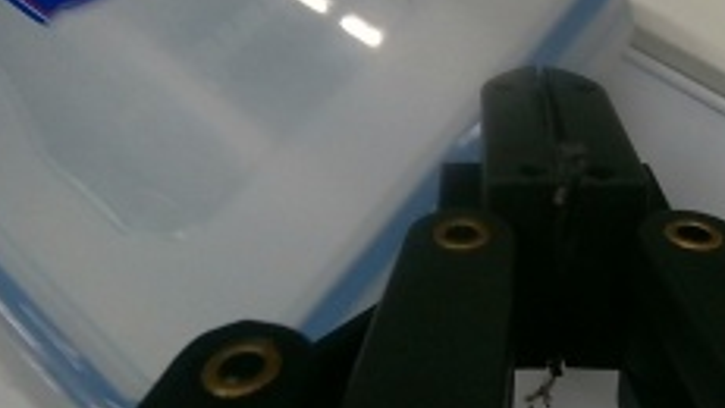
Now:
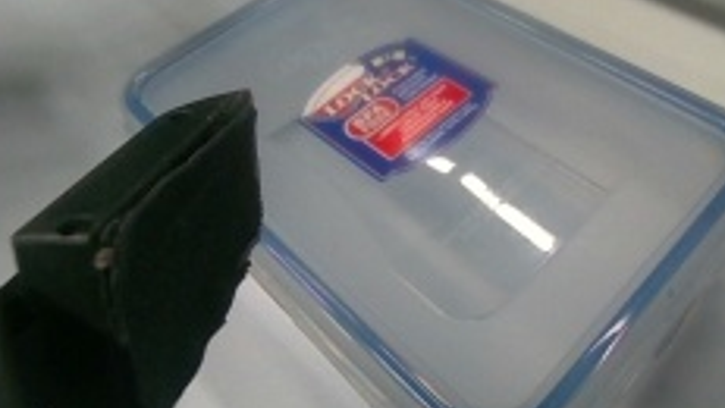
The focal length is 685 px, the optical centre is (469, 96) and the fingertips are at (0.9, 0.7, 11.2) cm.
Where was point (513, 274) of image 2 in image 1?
[243, 151]
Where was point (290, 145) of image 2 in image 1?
out of view
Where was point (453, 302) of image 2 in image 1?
[140, 204]
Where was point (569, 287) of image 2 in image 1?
[339, 156]
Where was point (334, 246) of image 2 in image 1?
out of view
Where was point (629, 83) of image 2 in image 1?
out of view
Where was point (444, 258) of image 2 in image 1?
[134, 136]
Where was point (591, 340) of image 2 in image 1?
[371, 236]
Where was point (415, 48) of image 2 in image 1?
out of view
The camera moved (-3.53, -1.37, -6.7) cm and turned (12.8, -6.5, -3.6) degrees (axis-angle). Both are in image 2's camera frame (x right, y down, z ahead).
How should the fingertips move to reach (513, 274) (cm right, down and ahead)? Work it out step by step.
In image 1: (243, 151)
Lens distortion: small
Corrected for the turn = (243, 151) rotated by (-12.8, 6.5, 3.6) degrees = (311, 294)
Shift in x = 311 - 513 = -202 px
Pixels from centre = 311 - 469 = -158 px
Depth = (focal length · move right - pixels from centre · move ahead) / shift = (685 · (-3.53) - (-158) · (-6.7)) / (-202) = (-2418.05 - 1058.6) / (-202) = -3476.65 / (-202) = 17.2 cm
Right of the camera = (x - centre x) · depth / focal length = (513 - 469) · 17.2 / 685 = 1.1 cm
Down from the camera = (y - centre y) · depth / focal length = (274 - 96) · 17.2 / 685 = 4.5 cm
From the fingertips = (right, down, depth) - fingertips = (1.1, 4.5, 17.2) - (0.9, 0.7, 11.2) = (0.2, 3.8, 6.0) cm
Between the fingers? no
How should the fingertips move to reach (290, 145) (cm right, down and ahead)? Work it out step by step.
In image 1: out of view, so can't triangulate
Depth ≈ 21.0 cm
Right of the camera = (x - centre x) · depth / focal length = (290 - 469) · 21.0 / 685 = -5.5 cm
Down from the camera = (y - centre y) · depth / focal length = (145 - 96) · 21.0 / 685 = 1.5 cm
From the fingertips = (right, down, depth) - fingertips = (-5.5, 1.5, 21.0) - (0.9, 0.7, 11.2) = (-6.4, 0.8, 9.8) cm
Between the fingers? no
